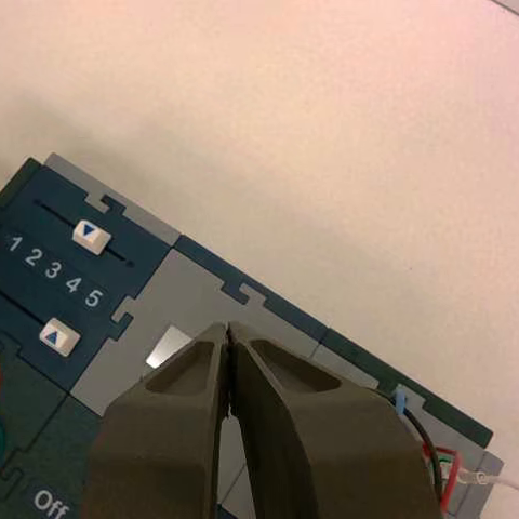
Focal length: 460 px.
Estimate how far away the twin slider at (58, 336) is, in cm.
23.6
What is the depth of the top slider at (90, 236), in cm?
25.0
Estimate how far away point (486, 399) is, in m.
0.318
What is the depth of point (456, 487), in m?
0.226
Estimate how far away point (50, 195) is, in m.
0.278
